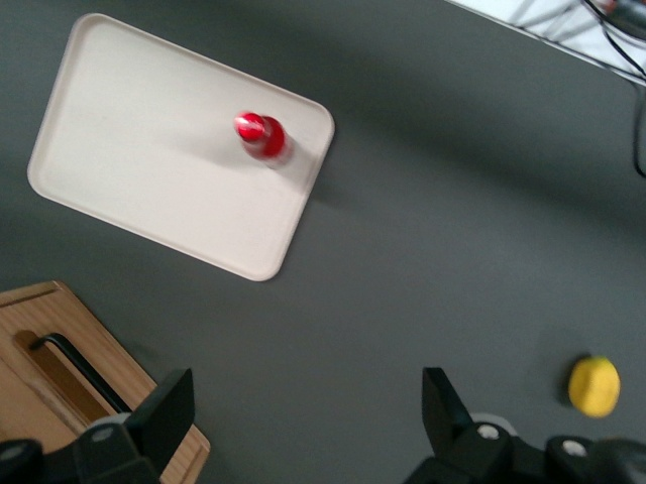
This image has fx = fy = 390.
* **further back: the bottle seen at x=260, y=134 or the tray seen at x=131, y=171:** tray
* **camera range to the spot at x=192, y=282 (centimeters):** 57.1
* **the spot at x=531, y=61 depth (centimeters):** 54.5
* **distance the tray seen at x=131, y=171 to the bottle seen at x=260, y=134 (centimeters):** 27.5
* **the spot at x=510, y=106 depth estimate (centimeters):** 55.1
